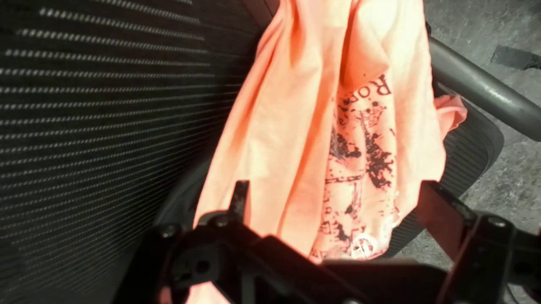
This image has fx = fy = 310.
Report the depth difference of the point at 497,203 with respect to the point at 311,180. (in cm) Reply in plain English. 87.8 cm farther.
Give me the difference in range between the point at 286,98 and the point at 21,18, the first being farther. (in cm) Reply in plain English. That's about 11.7 cm.
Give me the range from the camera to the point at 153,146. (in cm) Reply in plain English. That's 22.6 cm.
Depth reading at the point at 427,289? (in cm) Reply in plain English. Estimated at 8.4 cm.
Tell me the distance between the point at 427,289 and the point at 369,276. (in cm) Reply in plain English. 1.5 cm
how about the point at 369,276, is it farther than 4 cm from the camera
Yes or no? Yes
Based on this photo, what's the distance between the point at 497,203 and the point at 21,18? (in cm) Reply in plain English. It comes to 134.2 cm.
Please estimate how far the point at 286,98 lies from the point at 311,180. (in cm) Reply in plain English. I get 6.2 cm.
